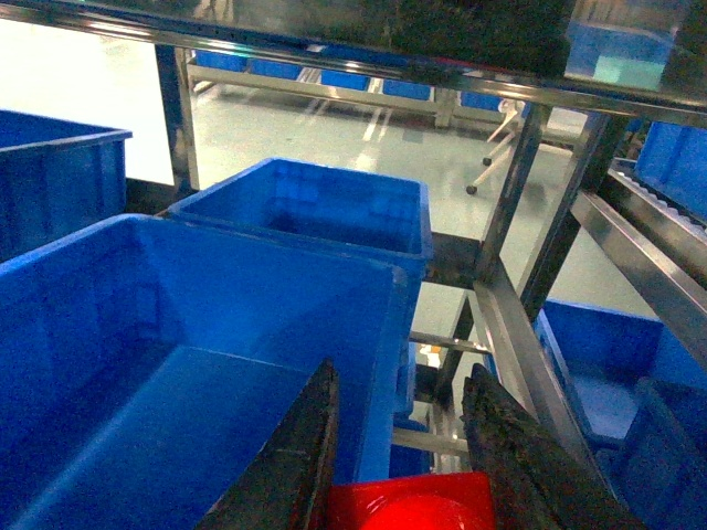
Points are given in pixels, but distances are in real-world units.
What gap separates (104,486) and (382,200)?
696 mm

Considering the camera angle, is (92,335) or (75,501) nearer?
(75,501)

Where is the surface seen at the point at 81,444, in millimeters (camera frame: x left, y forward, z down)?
(259, 407, 157)

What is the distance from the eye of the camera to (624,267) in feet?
1.950

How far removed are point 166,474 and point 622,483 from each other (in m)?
0.637

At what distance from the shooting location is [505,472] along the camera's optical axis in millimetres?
71

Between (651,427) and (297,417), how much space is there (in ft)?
2.271

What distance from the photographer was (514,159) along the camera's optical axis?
81.6 cm

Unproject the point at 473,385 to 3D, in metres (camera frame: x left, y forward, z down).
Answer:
(-0.023, 0.090, 0.023)

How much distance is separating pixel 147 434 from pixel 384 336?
261 millimetres

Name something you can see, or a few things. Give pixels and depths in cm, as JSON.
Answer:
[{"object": "shelf", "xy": [519, 321], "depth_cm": 72.0}, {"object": "large dark blue crate", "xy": [167, 330], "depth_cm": 54.4}, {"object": "red block", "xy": [412, 504], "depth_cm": 7.4}]

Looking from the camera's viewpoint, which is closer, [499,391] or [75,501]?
[499,391]

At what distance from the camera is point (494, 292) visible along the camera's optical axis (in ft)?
2.875

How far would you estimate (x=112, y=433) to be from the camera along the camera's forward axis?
1.390 feet

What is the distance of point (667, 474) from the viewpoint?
560 millimetres

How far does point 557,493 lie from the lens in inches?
2.58

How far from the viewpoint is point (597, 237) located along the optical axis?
0.693m

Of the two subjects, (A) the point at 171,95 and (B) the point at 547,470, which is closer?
(B) the point at 547,470
